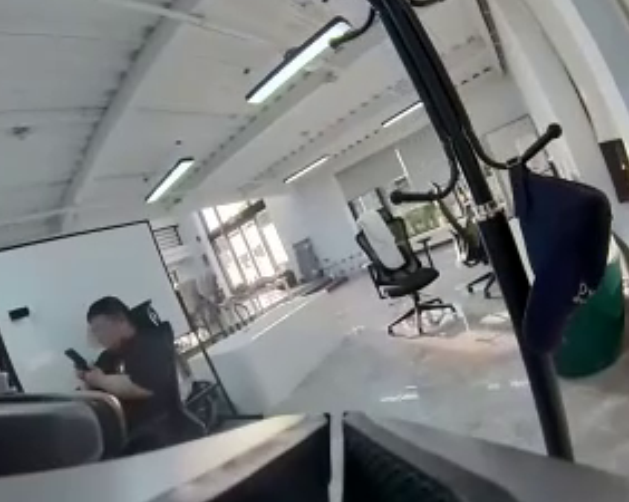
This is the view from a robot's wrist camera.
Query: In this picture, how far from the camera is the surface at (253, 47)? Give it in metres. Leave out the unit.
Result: 2.77
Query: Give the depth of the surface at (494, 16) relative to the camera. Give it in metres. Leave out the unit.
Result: 2.99
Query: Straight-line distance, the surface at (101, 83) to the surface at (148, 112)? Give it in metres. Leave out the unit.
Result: 0.67
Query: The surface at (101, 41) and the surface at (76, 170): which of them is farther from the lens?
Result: surface at (76, 170)
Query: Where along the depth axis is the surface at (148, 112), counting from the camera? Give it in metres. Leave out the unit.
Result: 3.04
